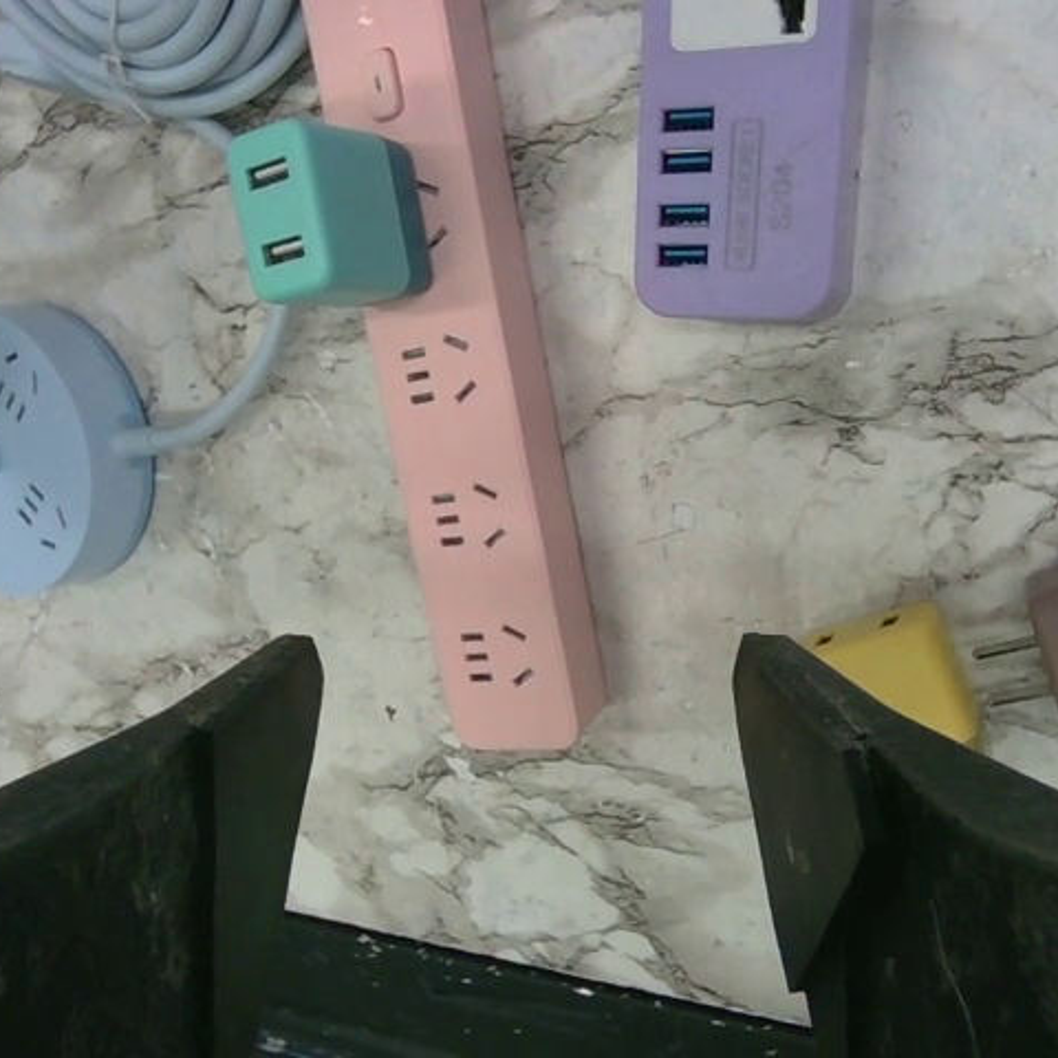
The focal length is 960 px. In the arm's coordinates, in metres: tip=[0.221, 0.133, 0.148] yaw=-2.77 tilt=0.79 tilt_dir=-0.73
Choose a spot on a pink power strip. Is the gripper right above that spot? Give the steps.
Pink power strip: at (400, 54)
Spot straight below the gripper: (744, 515)
Offset right in the image ≈ -0.089 m
Offset up in the image ≈ 0.125 m
Image right, in the arm's axes = (cos(yaw), sin(yaw)) = (cos(-2.77), sin(-2.77)) = (-0.932, -0.363)
Image up, in the arm's axes = (-sin(yaw), cos(yaw)) = (0.363, -0.932)
Move = offset right × image right + offset up × image up = -0.089 × (-0.932, -0.363) + 0.125 × (0.363, -0.932) = (0.128, -0.084) m
New position = tip + move = (0.221, 0.133) + (0.128, -0.084) = (0.349, 0.049) m
Distance to move = √(0.128² + (-0.084)²) = 0.153 m
Lined up (within 0.02 m)? 0.153 ≥ 0.02, so no
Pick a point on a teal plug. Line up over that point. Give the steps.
Teal plug: at (322, 177)
Spot straight below the gripper: (744, 515)
Offset right in the image ≈ -0.083 m
Offset up in the image ≈ 0.086 m
Image right, in the arm's axes = (cos(yaw), sin(yaw)) = (cos(-2.77), sin(-2.77)) = (-0.932, -0.363)
Image up, in the arm's axes = (-sin(yaw), cos(yaw)) = (0.363, -0.932)
Move = offset right × image right + offset up × image up = -0.083 × (-0.932, -0.363) + 0.086 × (0.363, -0.932) = (0.109, -0.050) m
New position = tip + move = (0.221, 0.133) + (0.109, -0.050) = (0.330, 0.083) m
Distance to move = √(0.109² + (-0.050)²) = 0.120 m
Lined up before the move (within 0.02 m)? 0.120 ≥ 0.02, so no
